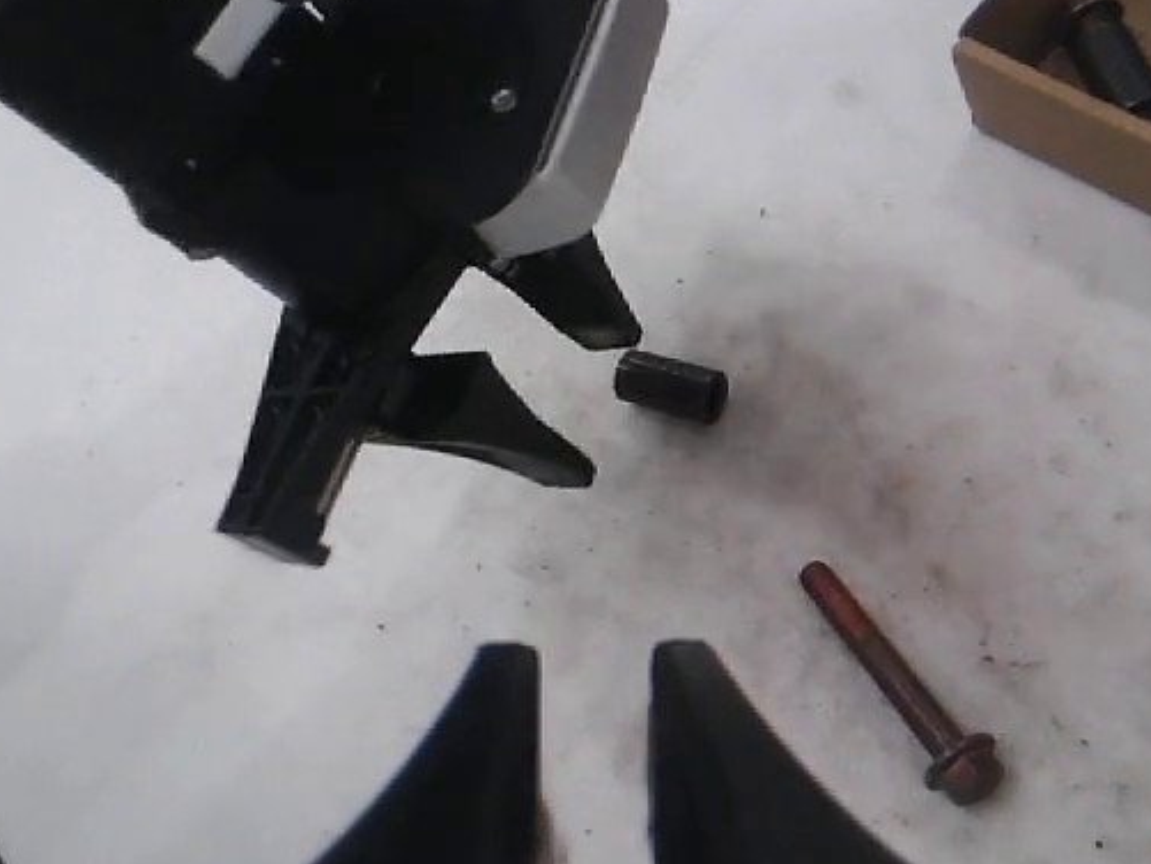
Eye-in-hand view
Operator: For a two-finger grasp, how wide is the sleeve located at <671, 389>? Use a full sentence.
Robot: Edge to edge, the sleeve located at <671, 389> spans 0.019 m.
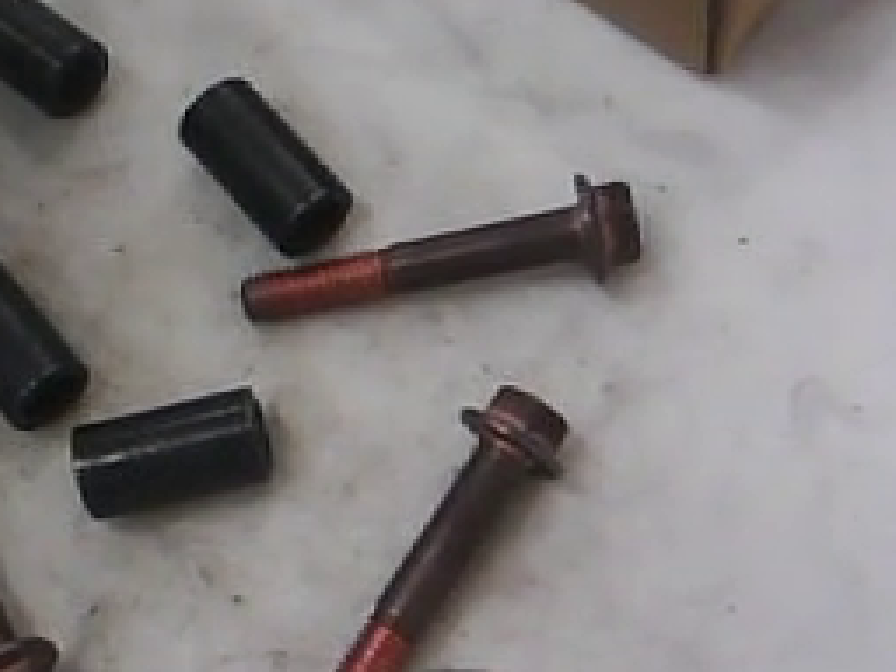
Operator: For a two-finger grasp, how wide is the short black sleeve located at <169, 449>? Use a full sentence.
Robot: Edge to edge, the short black sleeve located at <169, 449> spans 0.017 m.
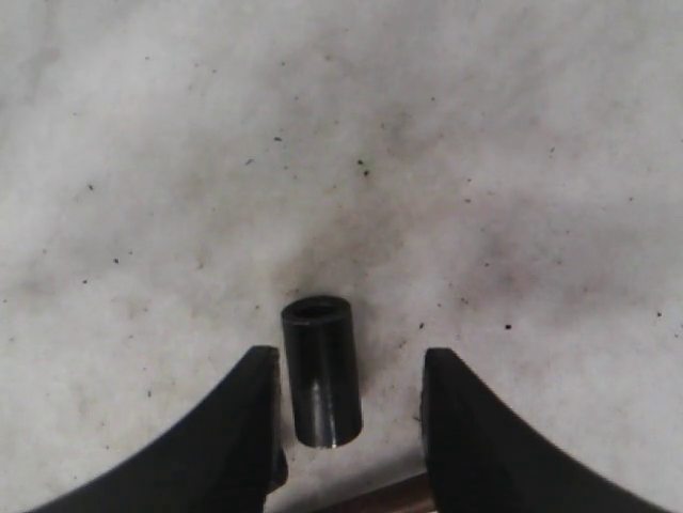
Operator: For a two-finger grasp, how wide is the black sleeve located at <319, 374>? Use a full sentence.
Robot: Edge to edge, the black sleeve located at <319, 374> spans 0.018 m.
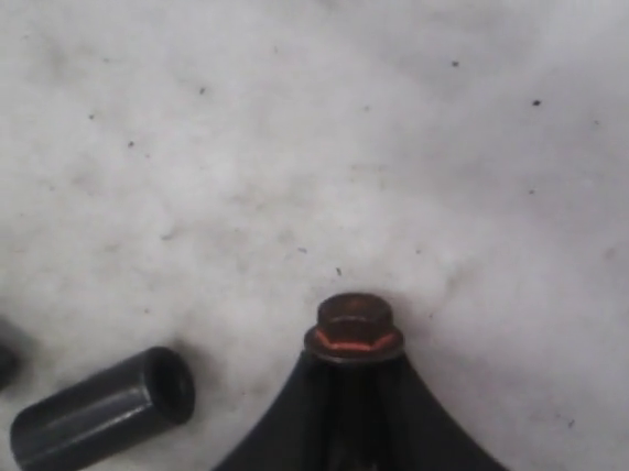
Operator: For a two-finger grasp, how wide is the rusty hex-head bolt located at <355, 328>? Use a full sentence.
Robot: Edge to edge, the rusty hex-head bolt located at <355, 328> spans 0.017 m.
